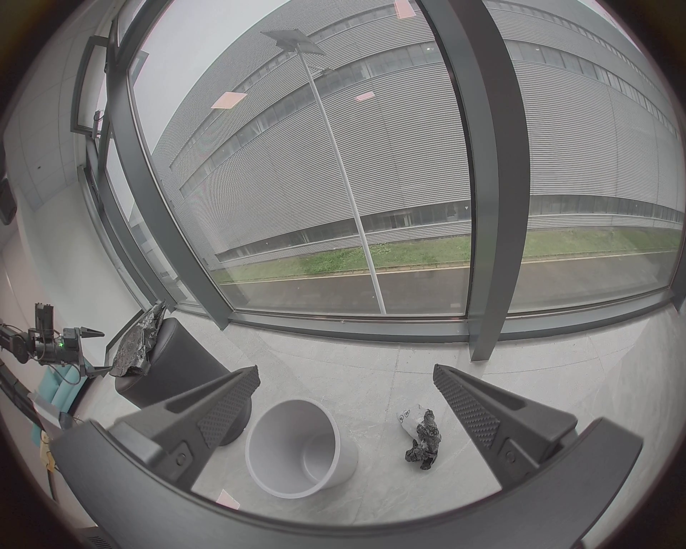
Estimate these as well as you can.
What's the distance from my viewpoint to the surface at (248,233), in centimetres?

Looks like 72.2 centimetres.

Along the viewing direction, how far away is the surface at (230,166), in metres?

Close to 0.552 metres.

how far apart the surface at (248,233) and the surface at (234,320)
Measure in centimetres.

About 71.2 centimetres apart.

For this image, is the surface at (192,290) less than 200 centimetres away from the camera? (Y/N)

Y.

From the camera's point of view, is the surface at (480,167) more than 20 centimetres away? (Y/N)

Y.

